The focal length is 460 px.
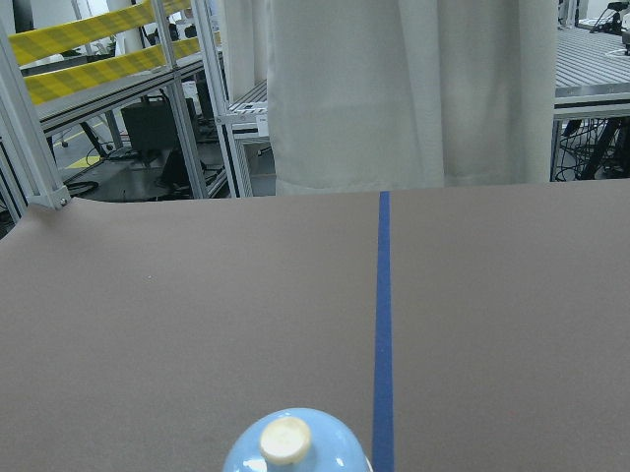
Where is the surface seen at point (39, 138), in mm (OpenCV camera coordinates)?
(-314, -114, 521)

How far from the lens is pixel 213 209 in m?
0.515

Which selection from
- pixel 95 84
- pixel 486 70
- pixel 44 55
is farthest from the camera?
pixel 95 84

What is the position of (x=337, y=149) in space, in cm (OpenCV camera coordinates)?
(5.2, -20.8, 107.6)

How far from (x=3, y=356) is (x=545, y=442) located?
0.351m

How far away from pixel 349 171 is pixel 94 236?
2.322 feet

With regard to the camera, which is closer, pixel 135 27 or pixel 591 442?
pixel 591 442

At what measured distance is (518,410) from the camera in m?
0.233

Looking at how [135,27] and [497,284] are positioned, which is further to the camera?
[135,27]

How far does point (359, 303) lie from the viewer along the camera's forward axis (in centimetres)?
33.1

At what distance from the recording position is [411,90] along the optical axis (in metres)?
0.970

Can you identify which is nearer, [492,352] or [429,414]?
[429,414]

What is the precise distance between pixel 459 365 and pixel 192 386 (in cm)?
15.9

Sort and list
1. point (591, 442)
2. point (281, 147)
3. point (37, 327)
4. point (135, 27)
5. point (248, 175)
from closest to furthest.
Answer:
point (591, 442) → point (37, 327) → point (281, 147) → point (248, 175) → point (135, 27)

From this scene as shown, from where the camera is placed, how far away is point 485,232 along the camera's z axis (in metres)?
0.400

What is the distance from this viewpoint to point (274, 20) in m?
0.964

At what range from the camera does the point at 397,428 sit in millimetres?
233

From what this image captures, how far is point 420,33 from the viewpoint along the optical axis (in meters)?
0.868

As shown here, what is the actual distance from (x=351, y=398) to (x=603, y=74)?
1.102 m

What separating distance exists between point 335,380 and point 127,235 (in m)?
0.313

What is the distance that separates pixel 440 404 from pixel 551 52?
2.701 ft

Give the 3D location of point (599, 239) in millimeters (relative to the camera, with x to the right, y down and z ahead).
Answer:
(230, 1, 368)

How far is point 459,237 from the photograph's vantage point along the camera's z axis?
1.309 feet
